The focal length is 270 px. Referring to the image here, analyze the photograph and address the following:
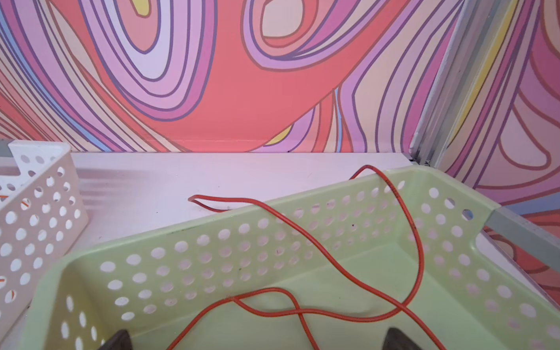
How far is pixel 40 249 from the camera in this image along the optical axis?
20.4 centimetres

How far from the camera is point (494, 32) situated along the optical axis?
39.1 cm

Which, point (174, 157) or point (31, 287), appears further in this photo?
point (174, 157)

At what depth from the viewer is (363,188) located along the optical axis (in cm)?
22.9

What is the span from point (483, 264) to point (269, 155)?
287 millimetres

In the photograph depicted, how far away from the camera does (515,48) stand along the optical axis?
365 mm

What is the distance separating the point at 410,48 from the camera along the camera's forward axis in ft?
1.39

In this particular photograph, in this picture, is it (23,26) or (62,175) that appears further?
(23,26)

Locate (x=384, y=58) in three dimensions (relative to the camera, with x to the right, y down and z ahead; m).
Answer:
(0.153, -0.162, 0.428)

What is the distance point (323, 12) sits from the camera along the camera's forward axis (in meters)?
0.39

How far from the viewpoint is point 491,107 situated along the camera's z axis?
1.287 ft

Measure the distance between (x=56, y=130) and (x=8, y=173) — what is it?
188mm

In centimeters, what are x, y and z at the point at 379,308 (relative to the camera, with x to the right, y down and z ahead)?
(8.0, 10.4, 22.1)

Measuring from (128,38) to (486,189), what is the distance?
0.54 metres

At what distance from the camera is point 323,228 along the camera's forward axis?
22.8 centimetres

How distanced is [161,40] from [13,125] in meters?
0.29

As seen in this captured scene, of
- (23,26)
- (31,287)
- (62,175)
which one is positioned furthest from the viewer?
(23,26)
